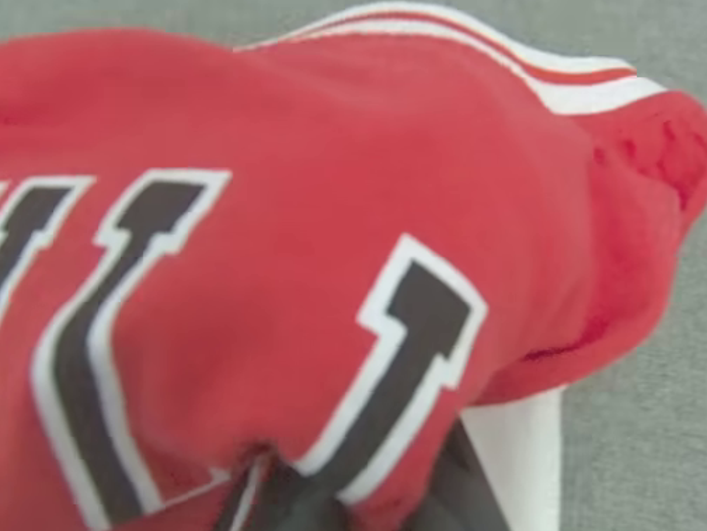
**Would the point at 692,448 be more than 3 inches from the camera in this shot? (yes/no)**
yes

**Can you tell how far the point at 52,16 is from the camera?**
approx. 9 inches

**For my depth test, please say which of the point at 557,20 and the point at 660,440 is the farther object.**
the point at 557,20

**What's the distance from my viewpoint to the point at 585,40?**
approx. 9 inches

